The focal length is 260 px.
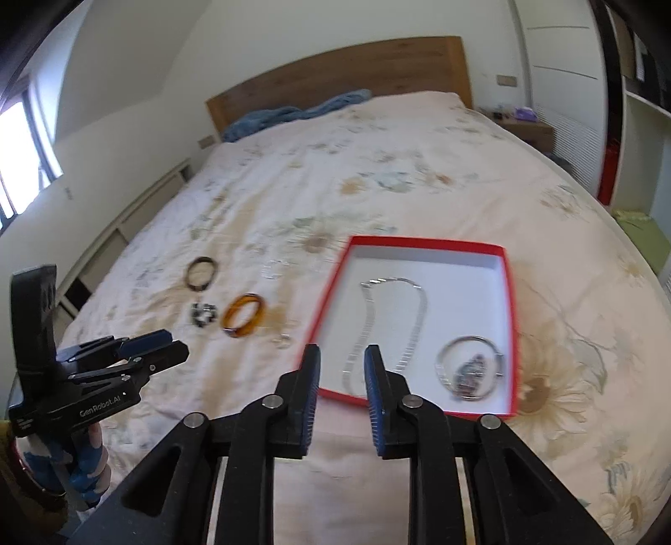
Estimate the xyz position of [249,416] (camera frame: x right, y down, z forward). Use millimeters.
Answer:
(-28, 40, 69)

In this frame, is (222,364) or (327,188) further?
(327,188)

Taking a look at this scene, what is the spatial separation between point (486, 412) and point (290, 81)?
6.333ft

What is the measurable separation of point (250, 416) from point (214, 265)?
18.49 inches

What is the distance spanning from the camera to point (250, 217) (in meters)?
0.573

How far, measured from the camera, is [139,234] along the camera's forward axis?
931 millimetres

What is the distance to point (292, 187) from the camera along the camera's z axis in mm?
642

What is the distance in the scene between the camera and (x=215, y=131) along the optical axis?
1.652 meters

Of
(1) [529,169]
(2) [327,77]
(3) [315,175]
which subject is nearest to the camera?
(1) [529,169]

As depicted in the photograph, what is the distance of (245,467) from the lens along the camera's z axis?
5.0 cm

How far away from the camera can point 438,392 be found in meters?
0.222

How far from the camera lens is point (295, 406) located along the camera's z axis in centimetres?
7.8

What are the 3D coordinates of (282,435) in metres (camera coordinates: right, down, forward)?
(-0.018, 0.045, 0.067)

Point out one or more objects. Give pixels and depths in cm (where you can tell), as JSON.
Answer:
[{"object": "red-rimmed white tray", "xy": [461, 300], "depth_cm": 28.3}, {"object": "amber bangle", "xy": [242, 320]}, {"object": "silver chain necklace", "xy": [422, 314]}, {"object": "floral bedspread", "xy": [419, 167], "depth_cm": 55.2}, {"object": "watch-like charm", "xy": [470, 368], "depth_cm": 22.7}, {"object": "dark bangle", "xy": [202, 268]}]

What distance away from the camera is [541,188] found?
1.227 feet

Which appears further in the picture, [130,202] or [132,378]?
[130,202]

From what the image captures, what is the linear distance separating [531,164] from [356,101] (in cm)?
103.2

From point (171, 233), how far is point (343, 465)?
2.844 ft
